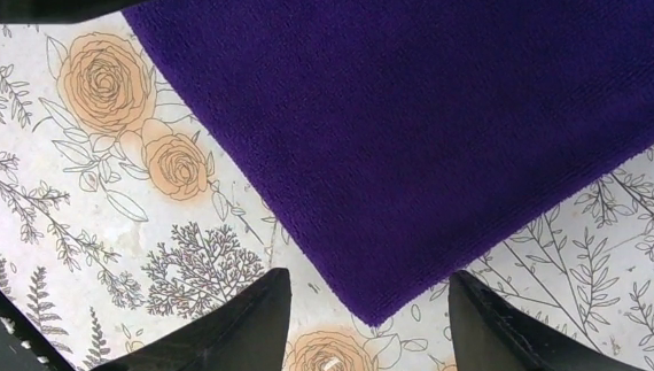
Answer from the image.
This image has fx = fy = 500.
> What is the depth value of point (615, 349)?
It's about 7 inches away.
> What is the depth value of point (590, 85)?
It's about 6 inches away.
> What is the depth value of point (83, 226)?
It's about 9 inches away.
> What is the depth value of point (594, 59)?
It's about 6 inches away.
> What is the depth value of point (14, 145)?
It's about 9 inches away.
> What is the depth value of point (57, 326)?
It's about 9 inches away.
